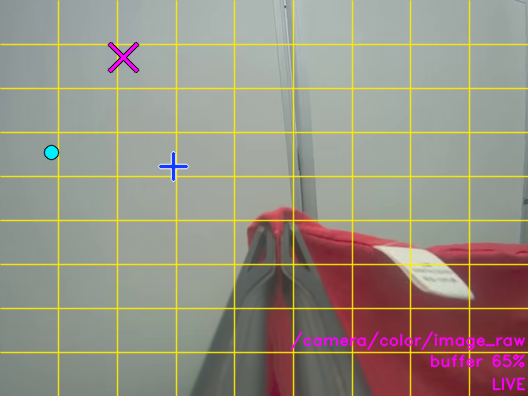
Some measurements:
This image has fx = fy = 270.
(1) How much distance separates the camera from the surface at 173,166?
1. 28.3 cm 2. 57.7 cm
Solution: 2
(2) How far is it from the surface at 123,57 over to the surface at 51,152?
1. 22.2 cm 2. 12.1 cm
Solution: 1
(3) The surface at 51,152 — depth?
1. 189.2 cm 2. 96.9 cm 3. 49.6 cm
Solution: 3
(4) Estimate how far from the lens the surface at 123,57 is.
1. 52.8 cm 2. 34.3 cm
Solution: 1
